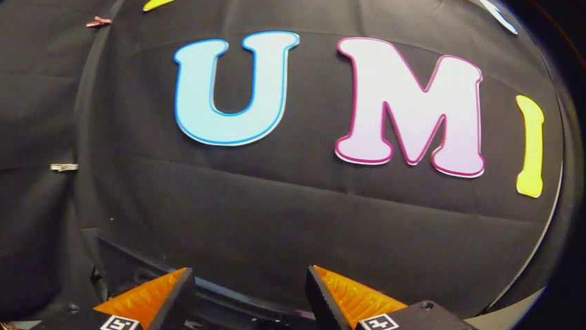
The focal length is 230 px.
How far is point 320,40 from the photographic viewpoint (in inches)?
17.74

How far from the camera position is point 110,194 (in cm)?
59.9

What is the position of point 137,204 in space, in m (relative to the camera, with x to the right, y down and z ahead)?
(-0.474, 0.137, 0.574)

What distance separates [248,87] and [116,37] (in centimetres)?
73.2

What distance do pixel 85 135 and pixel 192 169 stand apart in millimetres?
557

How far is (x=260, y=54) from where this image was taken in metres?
0.48

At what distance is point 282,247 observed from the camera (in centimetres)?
49.3

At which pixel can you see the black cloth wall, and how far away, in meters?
[289, 218], 0.488 meters

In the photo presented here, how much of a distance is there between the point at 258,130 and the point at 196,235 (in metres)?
0.36

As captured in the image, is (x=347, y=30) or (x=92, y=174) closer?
(x=347, y=30)

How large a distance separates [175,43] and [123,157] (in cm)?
44.3

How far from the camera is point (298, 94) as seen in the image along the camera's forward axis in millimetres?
470

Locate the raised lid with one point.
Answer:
[137, 267]

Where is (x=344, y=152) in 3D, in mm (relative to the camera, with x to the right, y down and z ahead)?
(105, -30, 459)

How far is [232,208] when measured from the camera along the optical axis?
1.684 feet

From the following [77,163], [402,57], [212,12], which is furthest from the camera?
[77,163]

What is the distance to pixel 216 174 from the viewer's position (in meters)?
0.52

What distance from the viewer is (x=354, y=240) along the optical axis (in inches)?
18.13

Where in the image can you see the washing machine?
[248, 329]
